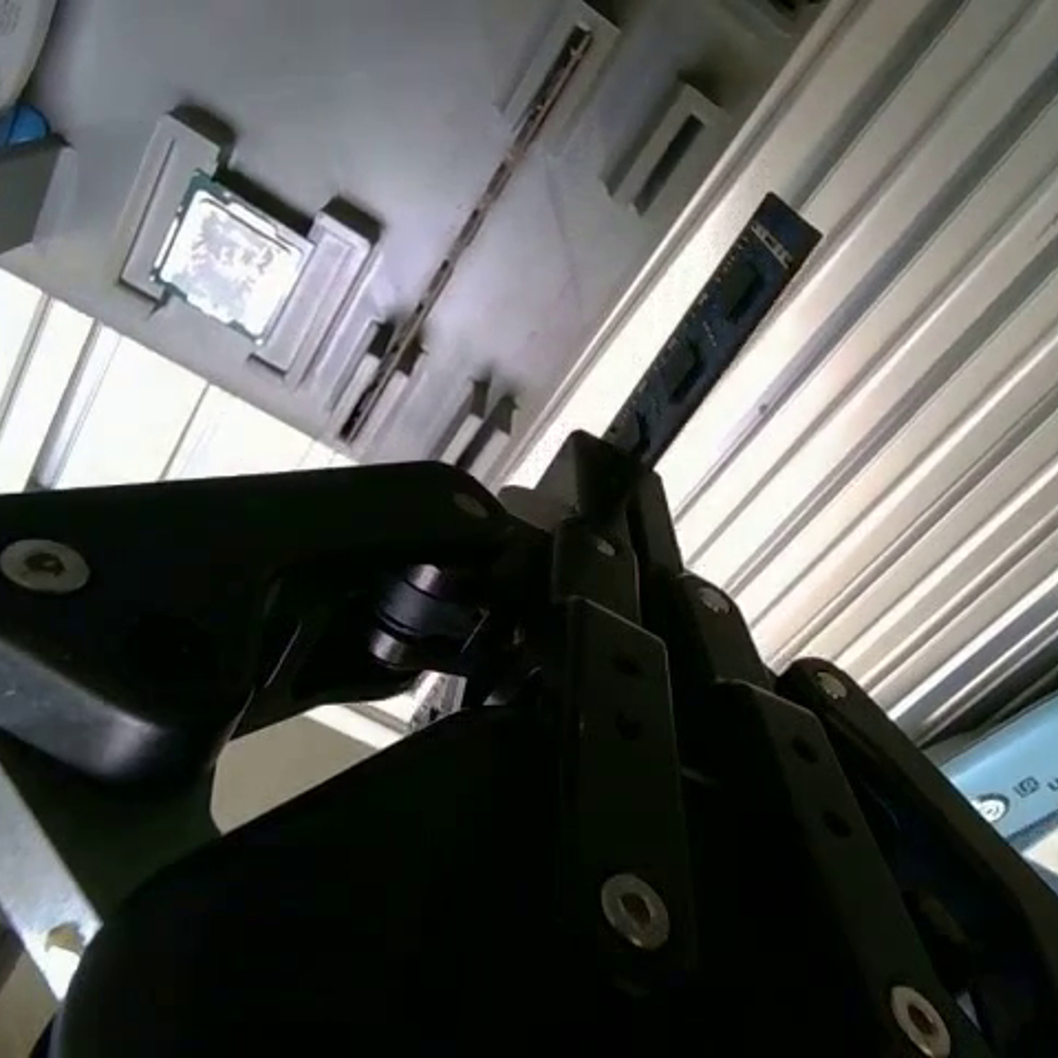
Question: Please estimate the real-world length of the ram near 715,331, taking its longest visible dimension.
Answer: approximately 4.6 cm

